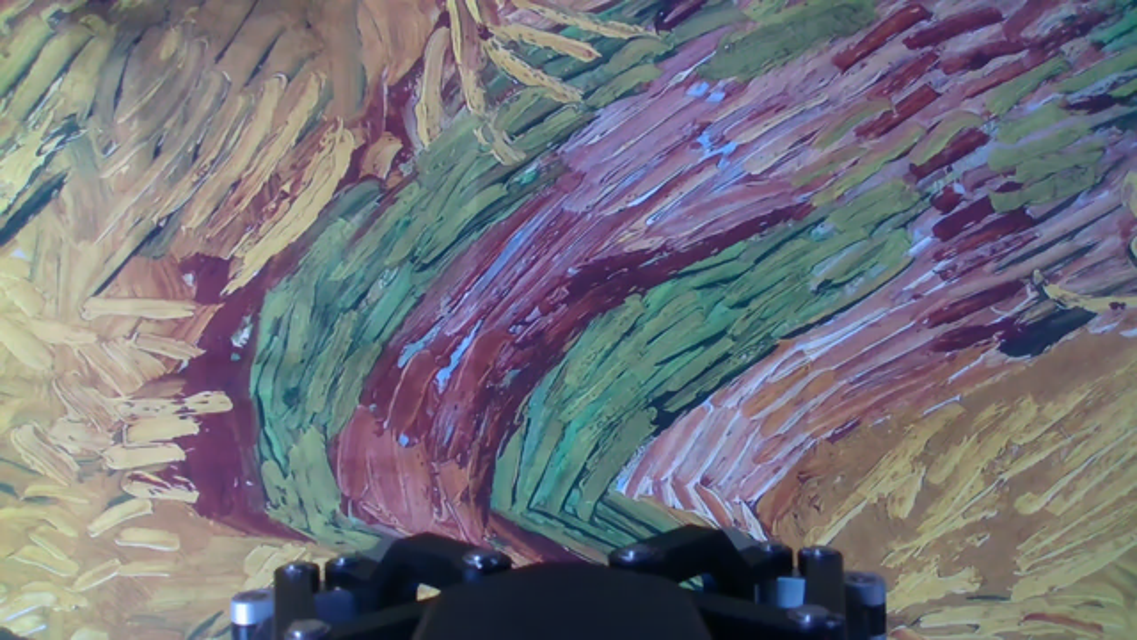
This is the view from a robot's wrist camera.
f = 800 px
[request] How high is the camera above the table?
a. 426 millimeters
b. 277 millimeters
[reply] a.
